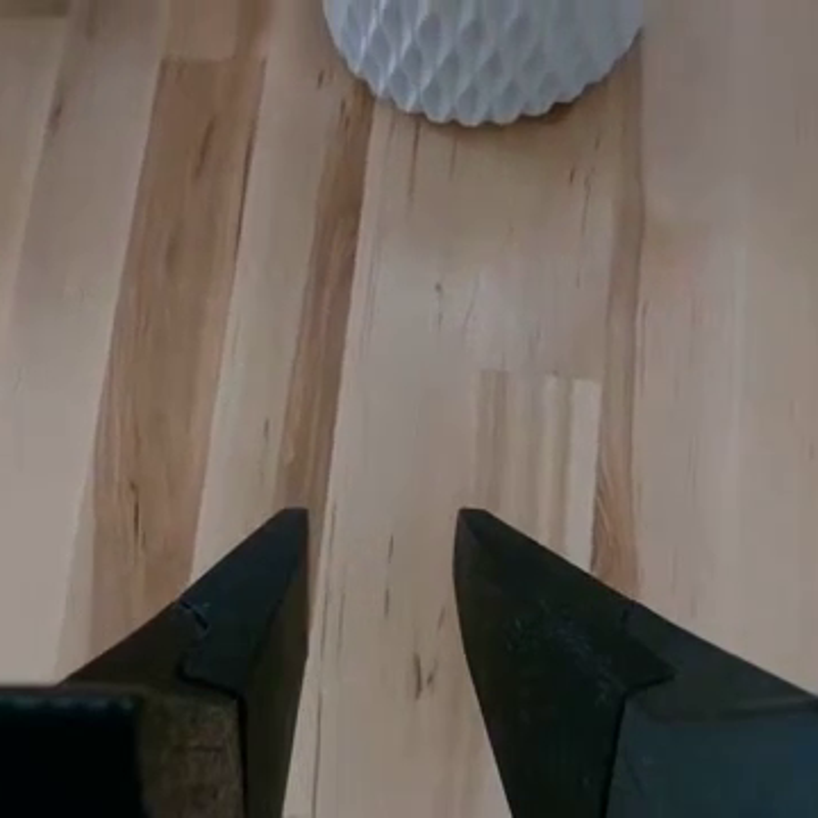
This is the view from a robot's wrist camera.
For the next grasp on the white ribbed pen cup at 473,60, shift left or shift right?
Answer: right
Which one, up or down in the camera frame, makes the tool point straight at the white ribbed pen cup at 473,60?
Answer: up
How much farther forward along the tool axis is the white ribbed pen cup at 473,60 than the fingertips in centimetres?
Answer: 15.4
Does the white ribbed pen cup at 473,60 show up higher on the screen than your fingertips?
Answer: yes
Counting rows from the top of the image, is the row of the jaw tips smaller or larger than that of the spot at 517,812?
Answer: smaller
